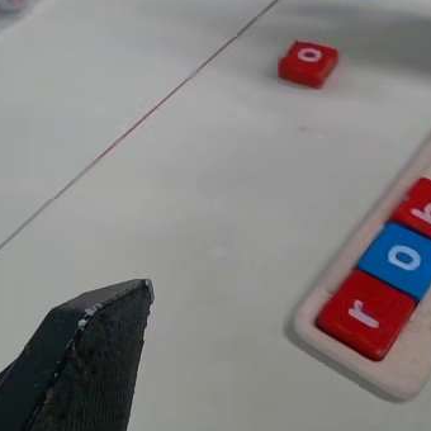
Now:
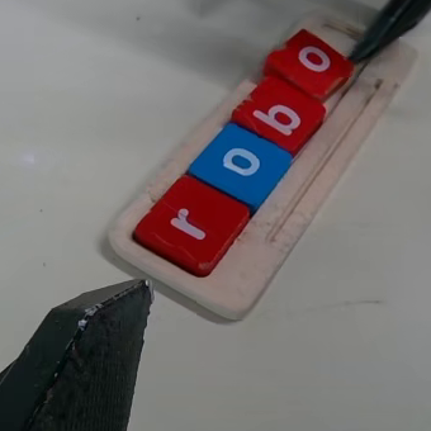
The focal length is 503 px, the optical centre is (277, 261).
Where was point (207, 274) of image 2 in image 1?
[381, 359]
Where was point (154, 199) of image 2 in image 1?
[330, 291]
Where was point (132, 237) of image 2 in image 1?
[315, 325]
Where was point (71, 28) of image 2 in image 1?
[249, 141]
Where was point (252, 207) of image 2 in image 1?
[417, 298]
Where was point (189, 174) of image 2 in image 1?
[359, 269]
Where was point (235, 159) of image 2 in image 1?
[398, 255]
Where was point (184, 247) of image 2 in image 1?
[361, 335]
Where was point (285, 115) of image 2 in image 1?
out of view
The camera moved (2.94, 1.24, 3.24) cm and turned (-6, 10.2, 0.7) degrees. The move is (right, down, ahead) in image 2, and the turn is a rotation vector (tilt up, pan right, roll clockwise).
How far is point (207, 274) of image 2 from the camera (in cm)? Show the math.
Same point in image 1: (381, 359)
Lens distortion: small
Corrected for the turn = (381, 359) rotated by (6, -10.2, -0.7) degrees = (290, 303)
Parallax in x = 290 - 207 = 83 px
Pixels from centre = 290 - 277 = 13 px
Depth = (focal length * move right - pixels from centre * move ahead) / parallax = (503 * 2.94 - 13 * 3.24) / 83 = (1478.82 - 42.12) / 83 = 1436.7 / 83 = 17.3 cm
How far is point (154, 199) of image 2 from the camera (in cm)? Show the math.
Same point in image 1: (330, 291)
Lens distortion: small
Corrected for the turn = (330, 291) rotated by (6, -10.2, -0.7) degrees = (240, 238)
Parallax in x = 240 - 154 = 86 px
Pixels from centre = 240 - 277 = -37 px
Depth = (focal length * move right - pixels from centre * move ahead) / parallax = (503 * 2.94 - (-37) * 3.24) / 86 = (1478.82 - (-119.88)) / 86 = 1598.7 / 86 = 18.6 cm
